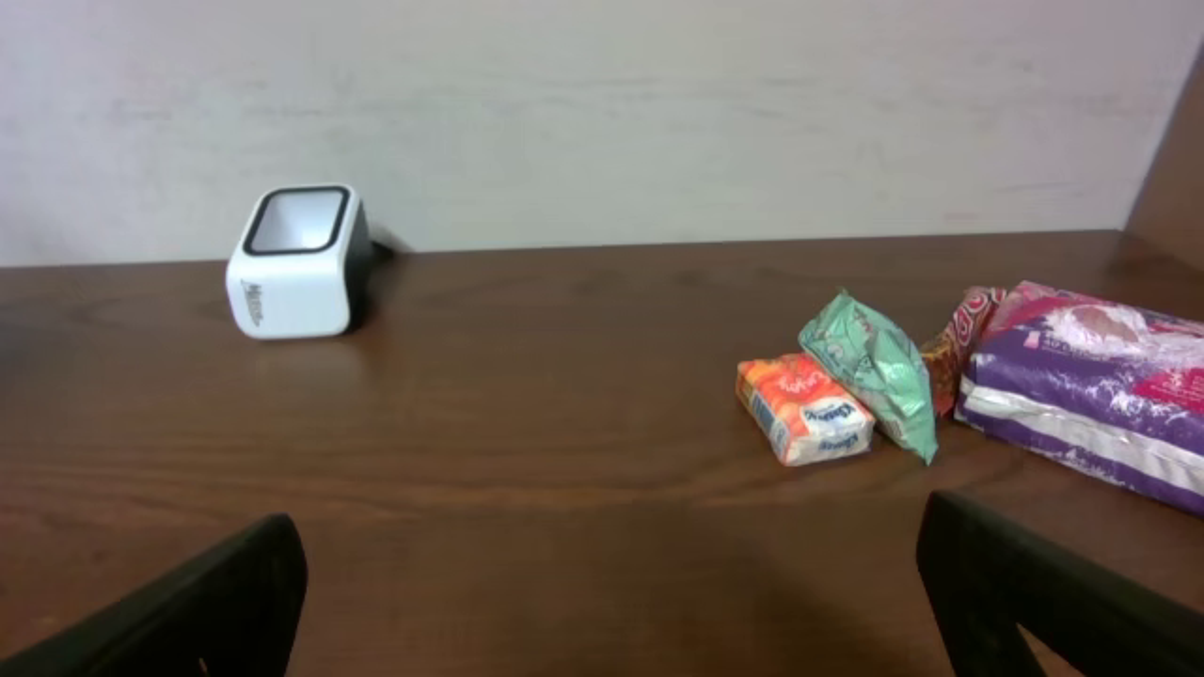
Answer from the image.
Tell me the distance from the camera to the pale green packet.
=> Approximately 36.3 centimeters.
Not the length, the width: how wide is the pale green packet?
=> Approximately 4.3 centimeters.
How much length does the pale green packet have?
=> Approximately 9.8 centimeters.
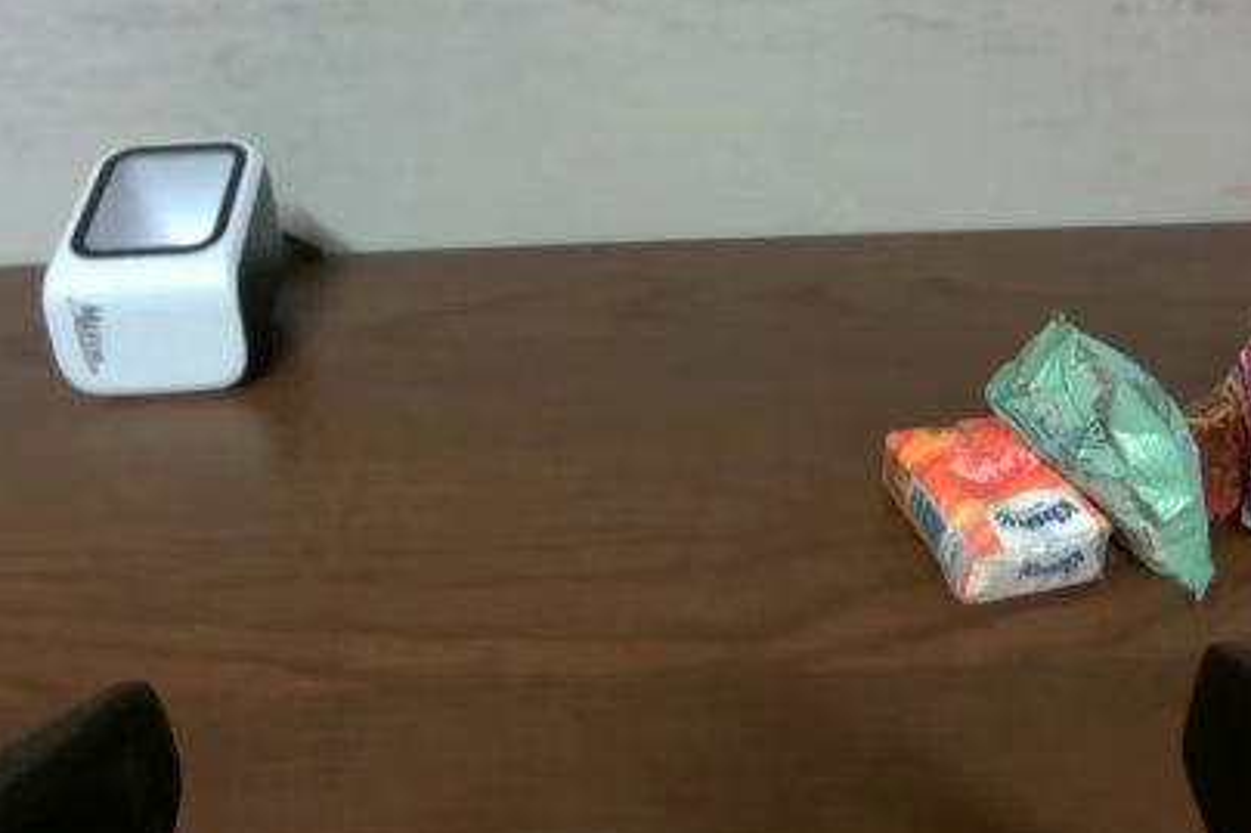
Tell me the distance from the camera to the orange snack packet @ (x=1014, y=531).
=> Approximately 34.1 centimeters.
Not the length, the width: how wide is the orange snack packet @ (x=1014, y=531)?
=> Approximately 5.9 centimeters.
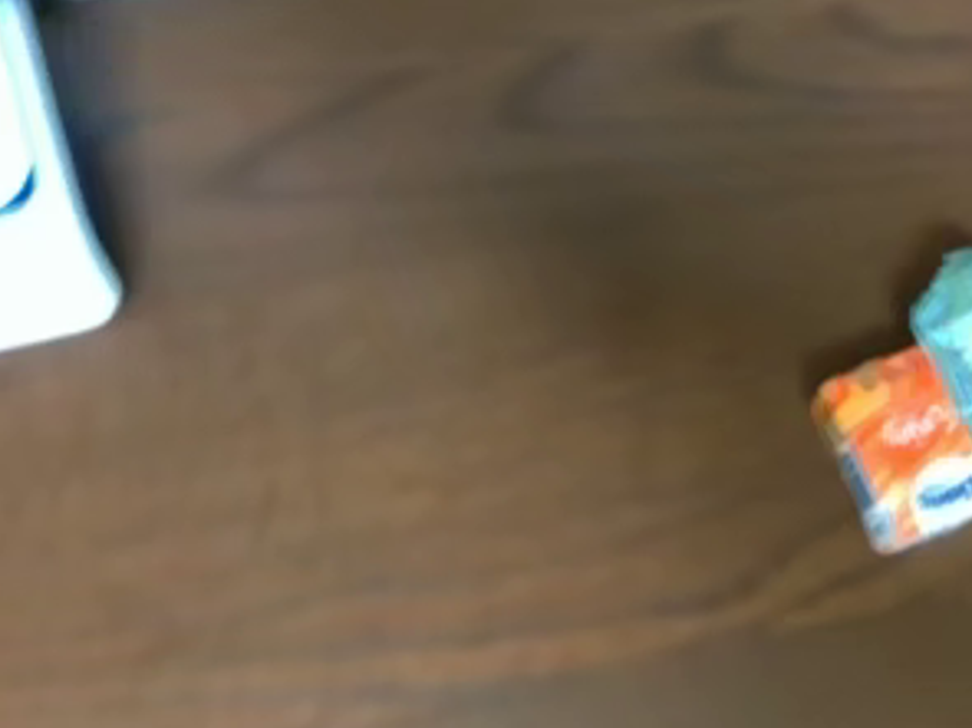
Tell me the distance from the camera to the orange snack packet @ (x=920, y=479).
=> Approximately 44.1 centimeters.
